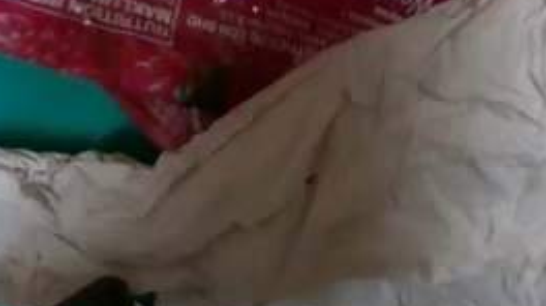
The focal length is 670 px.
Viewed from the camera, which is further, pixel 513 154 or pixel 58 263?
pixel 58 263

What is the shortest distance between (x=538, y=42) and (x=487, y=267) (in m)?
0.032

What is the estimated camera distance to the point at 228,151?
102 mm

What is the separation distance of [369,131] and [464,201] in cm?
1.6

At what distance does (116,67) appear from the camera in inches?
4.15

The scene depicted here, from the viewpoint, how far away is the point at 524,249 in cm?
9.0

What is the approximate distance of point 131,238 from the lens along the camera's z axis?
0.107 m

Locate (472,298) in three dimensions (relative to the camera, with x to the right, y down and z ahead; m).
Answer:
(0.028, 0.020, 0.093)

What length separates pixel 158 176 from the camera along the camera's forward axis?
0.347 ft

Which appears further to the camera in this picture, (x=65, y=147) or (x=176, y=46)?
(x=65, y=147)

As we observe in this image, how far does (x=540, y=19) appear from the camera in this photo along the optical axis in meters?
0.084

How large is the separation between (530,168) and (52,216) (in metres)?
0.071

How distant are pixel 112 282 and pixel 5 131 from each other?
4.3cm

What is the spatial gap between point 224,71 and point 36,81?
0.039 metres

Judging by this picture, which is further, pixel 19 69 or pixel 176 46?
pixel 19 69

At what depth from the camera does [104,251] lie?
0.356 feet

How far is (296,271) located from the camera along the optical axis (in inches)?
3.99

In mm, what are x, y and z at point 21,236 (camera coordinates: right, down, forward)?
(-37, 12, 110)

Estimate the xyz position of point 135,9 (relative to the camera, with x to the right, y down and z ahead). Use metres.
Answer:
(-0.020, -0.022, 0.103)

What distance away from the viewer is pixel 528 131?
0.087m
